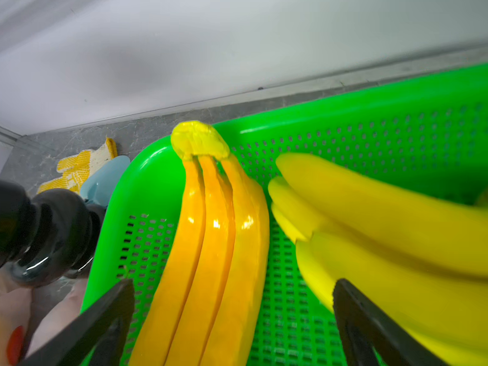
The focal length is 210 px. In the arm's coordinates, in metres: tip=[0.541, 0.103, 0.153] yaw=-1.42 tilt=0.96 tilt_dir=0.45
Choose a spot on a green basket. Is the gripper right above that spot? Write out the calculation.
Green basket: at (384, 127)
Going straight down, the gripper lands at: (285, 286)
Gap right in the picture ≈ 0.094 m
Gap up in the picture ≈ 0.098 m
Picture right, in the arm's axes = (cos(yaw), sin(yaw)) = (cos(-1.42), sin(-1.42)) = (0.150, -0.989)
Picture up, in the arm's axes = (-sin(yaw), cos(yaw)) = (0.989, 0.150)
Move = gap right · picture right + gap up · picture up = 0.094 · (0.150, -0.989) + 0.098 · (0.989, 0.150) = (0.111, -0.078) m
Goal = tip + move = (0.541, 0.103) + (0.111, -0.078) = (0.652, 0.025) m
Length of the move = √(0.111² + (-0.078)²) = 0.136 m
Lined up (within 0.02 m)? 0.136 ≥ 0.02, so no
